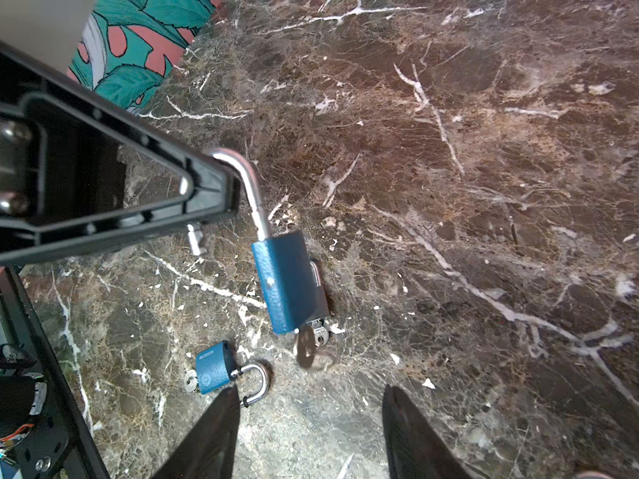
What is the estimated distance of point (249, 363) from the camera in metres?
0.258

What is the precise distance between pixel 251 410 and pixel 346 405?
9.0 cm

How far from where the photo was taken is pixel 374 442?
201 mm

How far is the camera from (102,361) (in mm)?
322

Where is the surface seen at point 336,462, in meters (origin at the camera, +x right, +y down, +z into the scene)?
(0.012, 0.163, 0.204)

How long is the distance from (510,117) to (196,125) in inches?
16.81

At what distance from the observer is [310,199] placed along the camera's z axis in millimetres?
306

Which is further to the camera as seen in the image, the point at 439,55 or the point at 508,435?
the point at 439,55

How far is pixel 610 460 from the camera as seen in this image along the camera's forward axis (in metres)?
0.162

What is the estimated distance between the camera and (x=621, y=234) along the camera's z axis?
0.203m

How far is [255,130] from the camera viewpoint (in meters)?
0.384

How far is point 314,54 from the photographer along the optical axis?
0.401 m

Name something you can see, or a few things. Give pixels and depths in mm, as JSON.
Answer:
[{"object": "key", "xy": [307, 345], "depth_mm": 244}, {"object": "marble table", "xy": [509, 165], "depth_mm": 247}, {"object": "blue padlock", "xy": [215, 367], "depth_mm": 251}]

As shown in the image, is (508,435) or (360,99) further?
(360,99)

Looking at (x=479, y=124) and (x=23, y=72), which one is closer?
(x=23, y=72)

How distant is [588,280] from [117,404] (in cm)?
45.7

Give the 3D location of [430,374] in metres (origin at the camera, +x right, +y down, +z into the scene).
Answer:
(0.084, 0.097, 0.207)

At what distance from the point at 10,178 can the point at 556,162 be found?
0.336 m
